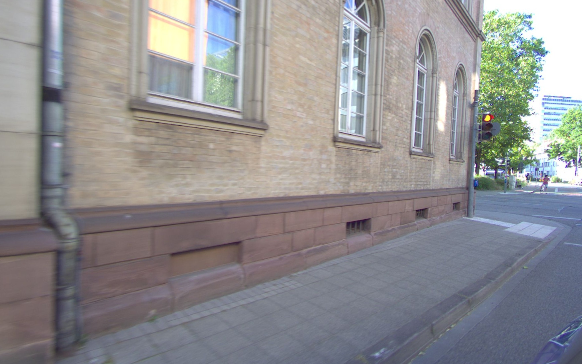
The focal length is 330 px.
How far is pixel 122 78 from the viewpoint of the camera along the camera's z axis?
2.67m

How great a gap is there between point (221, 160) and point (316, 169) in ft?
5.33

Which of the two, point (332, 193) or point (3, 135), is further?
point (332, 193)

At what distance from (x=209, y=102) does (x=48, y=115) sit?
5.19ft

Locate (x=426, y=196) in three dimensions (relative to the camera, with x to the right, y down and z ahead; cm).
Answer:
(326, 32, 785)

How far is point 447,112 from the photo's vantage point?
899 cm

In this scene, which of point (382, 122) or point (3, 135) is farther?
point (382, 122)

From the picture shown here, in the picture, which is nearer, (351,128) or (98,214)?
(98,214)

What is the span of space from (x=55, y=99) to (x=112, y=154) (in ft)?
1.80

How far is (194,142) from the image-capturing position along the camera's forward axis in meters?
3.20

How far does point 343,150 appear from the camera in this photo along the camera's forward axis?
17.1 feet

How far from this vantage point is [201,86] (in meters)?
3.63

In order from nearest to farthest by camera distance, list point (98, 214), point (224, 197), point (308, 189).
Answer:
point (98, 214)
point (224, 197)
point (308, 189)

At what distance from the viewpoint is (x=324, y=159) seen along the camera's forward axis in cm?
483

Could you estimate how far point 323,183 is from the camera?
481 centimetres

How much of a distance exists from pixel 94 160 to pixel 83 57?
0.74m

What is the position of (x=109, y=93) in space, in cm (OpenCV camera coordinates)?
(-143, -67, 262)

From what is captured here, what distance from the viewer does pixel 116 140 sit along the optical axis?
105 inches

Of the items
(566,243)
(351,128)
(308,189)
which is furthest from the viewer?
(566,243)

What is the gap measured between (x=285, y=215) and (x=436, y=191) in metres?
5.83

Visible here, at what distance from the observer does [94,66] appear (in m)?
2.52

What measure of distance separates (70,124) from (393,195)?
5459 millimetres

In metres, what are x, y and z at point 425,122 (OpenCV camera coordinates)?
(3.43, -1.46, 8.30)
